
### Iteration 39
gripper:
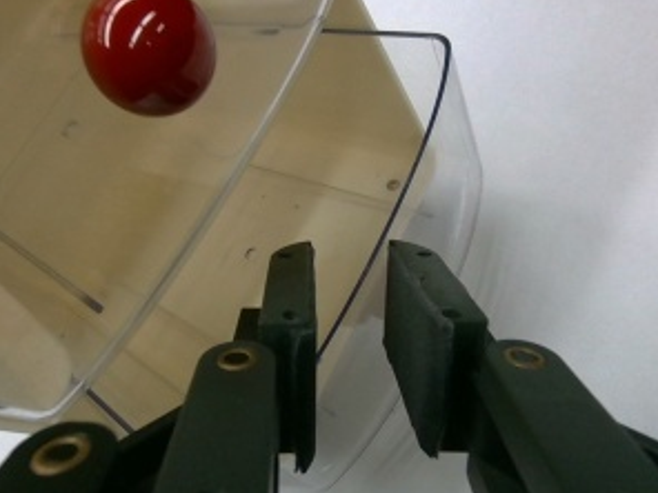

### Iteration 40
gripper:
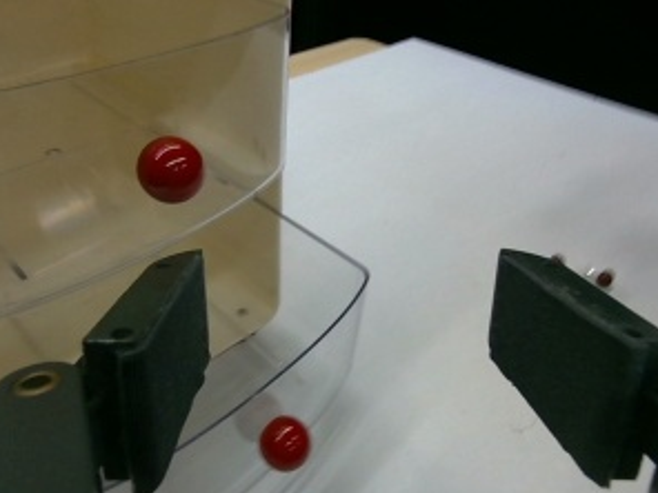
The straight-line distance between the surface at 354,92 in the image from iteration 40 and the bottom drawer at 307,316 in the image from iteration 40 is 328 mm.
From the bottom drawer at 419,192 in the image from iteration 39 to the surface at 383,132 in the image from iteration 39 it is 27 mm.
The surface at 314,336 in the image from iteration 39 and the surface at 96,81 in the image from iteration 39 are 47 mm apart.
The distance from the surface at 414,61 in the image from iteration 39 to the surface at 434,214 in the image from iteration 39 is 92 mm.
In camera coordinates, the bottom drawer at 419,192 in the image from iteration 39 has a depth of 187 mm.
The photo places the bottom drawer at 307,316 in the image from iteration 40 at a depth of 271 mm.
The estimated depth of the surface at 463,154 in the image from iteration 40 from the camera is 434 mm.
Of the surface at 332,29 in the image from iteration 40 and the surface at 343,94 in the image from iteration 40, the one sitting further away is the surface at 332,29 in the image from iteration 40.
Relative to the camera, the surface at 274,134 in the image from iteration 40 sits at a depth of 169 mm.
